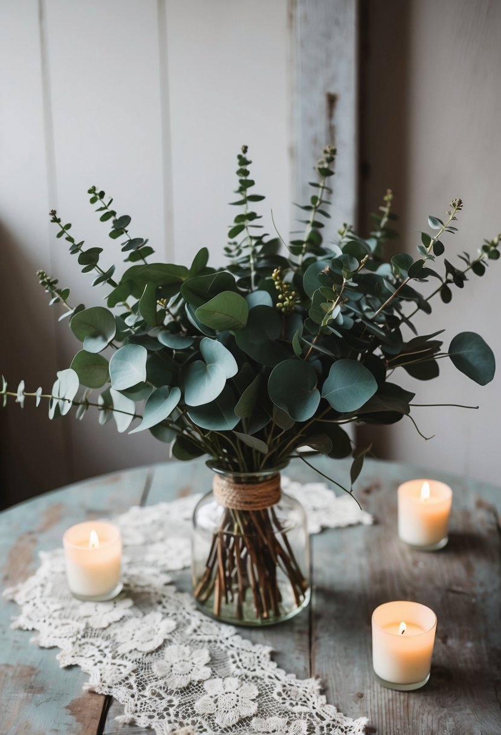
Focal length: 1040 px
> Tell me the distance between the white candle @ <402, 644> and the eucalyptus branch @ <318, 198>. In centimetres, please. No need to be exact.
47
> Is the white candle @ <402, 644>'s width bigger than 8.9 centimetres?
nope
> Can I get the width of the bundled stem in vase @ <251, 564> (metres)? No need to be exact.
0.10
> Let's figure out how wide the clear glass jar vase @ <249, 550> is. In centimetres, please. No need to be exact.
13
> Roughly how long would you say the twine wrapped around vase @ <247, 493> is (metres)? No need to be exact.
0.07
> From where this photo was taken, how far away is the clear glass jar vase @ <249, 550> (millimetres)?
1132
